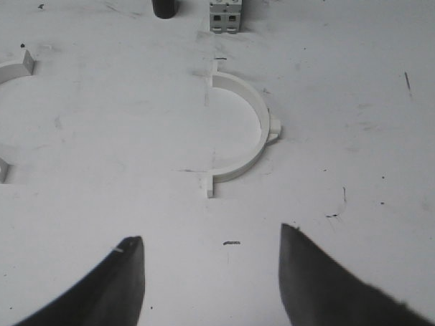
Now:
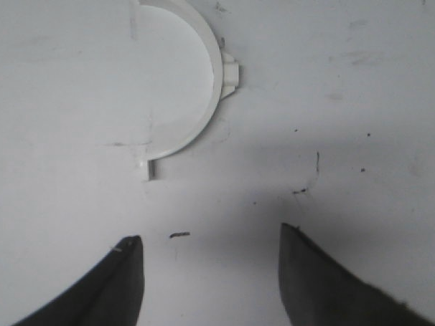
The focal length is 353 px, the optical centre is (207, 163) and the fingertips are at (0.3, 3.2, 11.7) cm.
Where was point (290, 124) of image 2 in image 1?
[320, 165]
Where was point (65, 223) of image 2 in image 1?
[140, 226]
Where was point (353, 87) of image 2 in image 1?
[366, 144]
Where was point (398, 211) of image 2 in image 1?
[417, 238]
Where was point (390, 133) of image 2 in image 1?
[400, 178]
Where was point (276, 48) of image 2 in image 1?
[307, 116]
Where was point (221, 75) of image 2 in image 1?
[268, 125]
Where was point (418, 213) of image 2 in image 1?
[434, 241]
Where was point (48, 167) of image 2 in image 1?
[133, 183]
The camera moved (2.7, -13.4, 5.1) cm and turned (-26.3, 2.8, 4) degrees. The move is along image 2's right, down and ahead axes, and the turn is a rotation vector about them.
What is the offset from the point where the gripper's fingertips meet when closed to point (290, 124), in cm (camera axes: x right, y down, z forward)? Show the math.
Same point in image 1: (320, 165)
Lens distortion: small
With the camera's turn undone = (320, 165) rotated by (26.3, -2.8, -4) degrees = (307, -16)
Shift in y = -16 − 124 = -140 px
Pixels from centre = -16 − 163 = -179 px
Depth = (focal length × move down − pixels from centre × move ahead) / shift = (353 × (-13.4) − (-179) × 5.1) / (-140) = (-4730.2 − (-912.9)) / (-140) = -3817.3 / (-140) = 27.3 cm
Right of the camera = (x − centre x) × depth / focal length = (290 − 207) × 27.3 / 353 = 6.4 cm
Down from the camera = (y − centre y) × depth / focal length = (124 − 163) × 27.3 / 353 = -3.0 cm
From the fingertips = (right, down, depth) − fingertips = (6.4, -3.0, 27.3) − (0.3, 3.2, 11.7) = (6.1, -6.2, 15.6) cm
Between the fingers? no
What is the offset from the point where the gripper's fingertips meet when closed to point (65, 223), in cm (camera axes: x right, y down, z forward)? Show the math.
Same point in image 1: (140, 226)
Lens distortion: small
With the camera's turn undone = (140, 226) rotated by (26.3, -2.8, -4) degrees = (119, 66)
Shift in y = 66 − 223 = -157 px
Pixels from centre = 66 − 163 = -97 px
Depth = (focal length × move down − pixels from centre × move ahead) / shift = (353 × (-13.4) − (-97) × 5.1) / (-157) = (-4730.2 − (-494.7)) / (-157) = -4235.5 / (-157) = 27.0 cm
Right of the camera = (x − centre x) × depth / focal length = (65 − 207) × 27.0 / 353 = -10.9 cm
Down from the camera = (y − centre y) × depth / focal length = (223 − 163) × 27.0 / 353 = 4.6 cm
From the fingertips = (right, down, depth) − fingertips = (-10.9, 4.6, 27.0) − (0.3, 3.2, 11.7) = (-11.2, 1.4, 15.3) cm
Between the fingers? no
